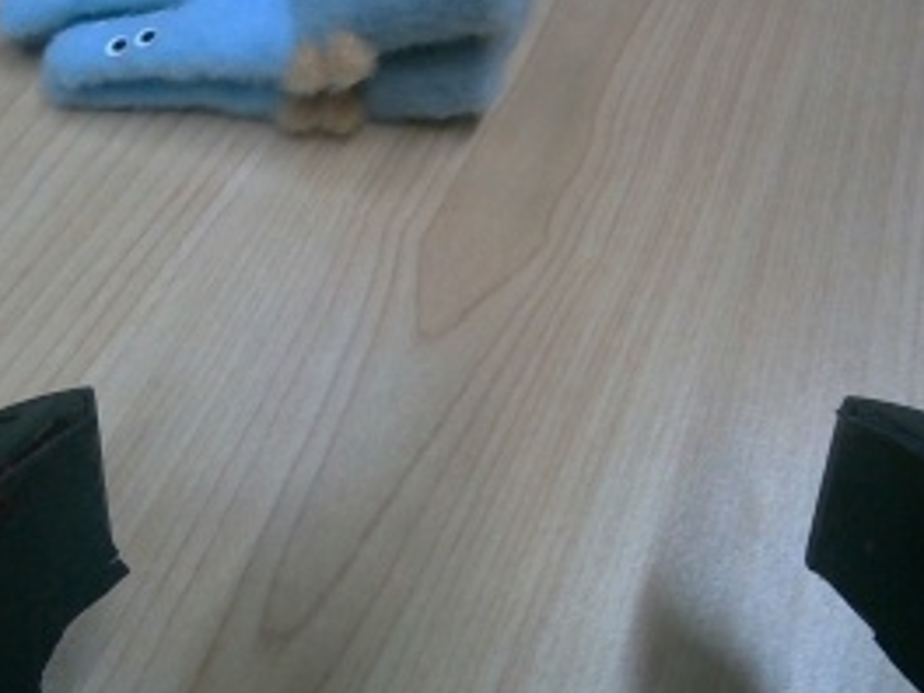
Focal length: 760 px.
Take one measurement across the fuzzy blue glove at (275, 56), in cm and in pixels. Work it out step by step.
True size ≈ 10.3 cm
Edges: (43, 56), (502, 56)
Size in the image = 502 − 43 = 459 px
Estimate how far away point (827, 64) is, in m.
0.18
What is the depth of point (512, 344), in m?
0.14
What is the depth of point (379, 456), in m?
0.13
